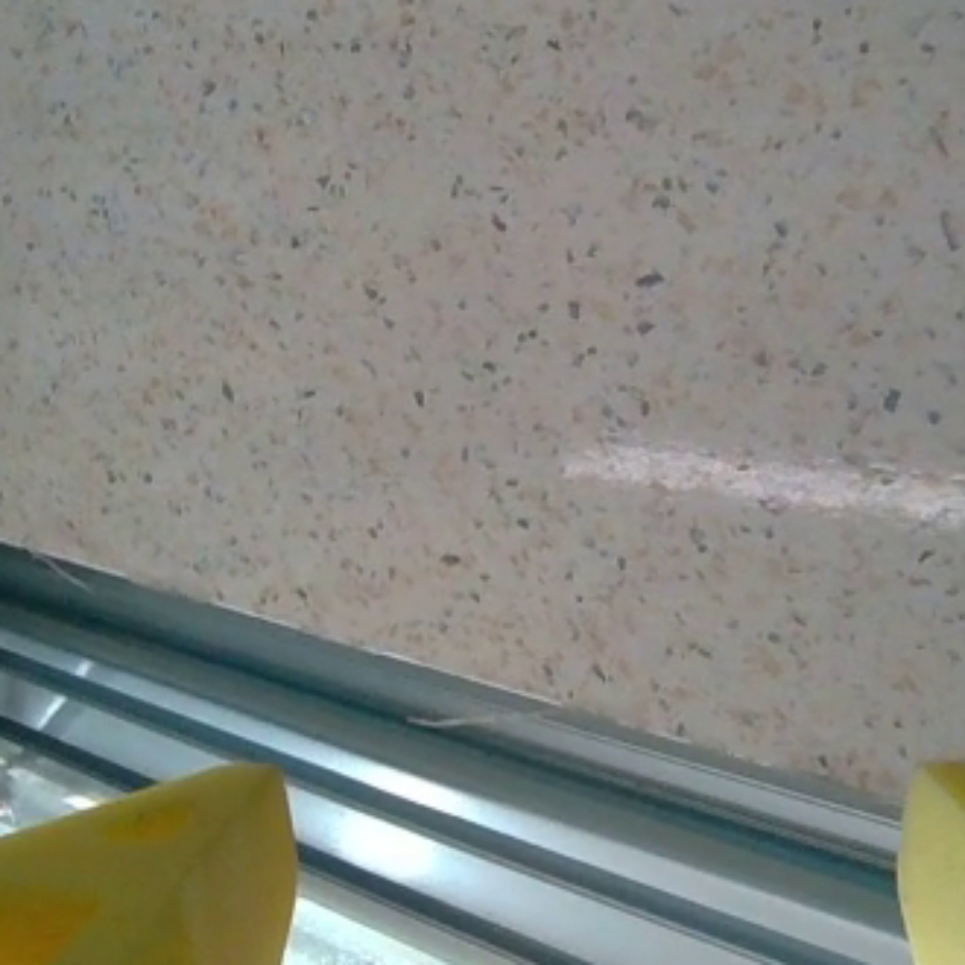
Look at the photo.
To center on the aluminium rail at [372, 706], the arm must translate left.
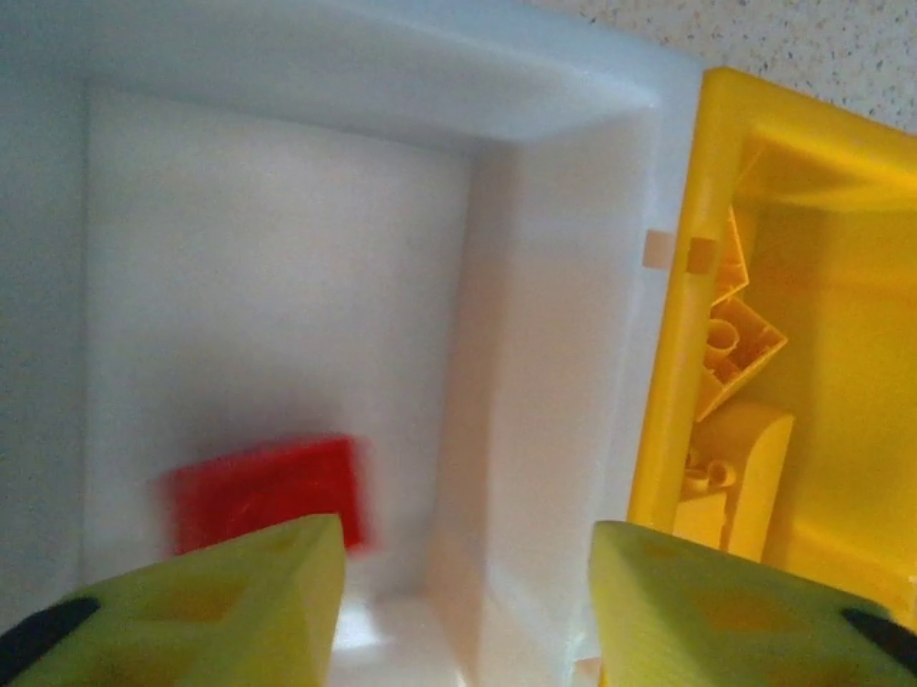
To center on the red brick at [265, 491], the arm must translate left.
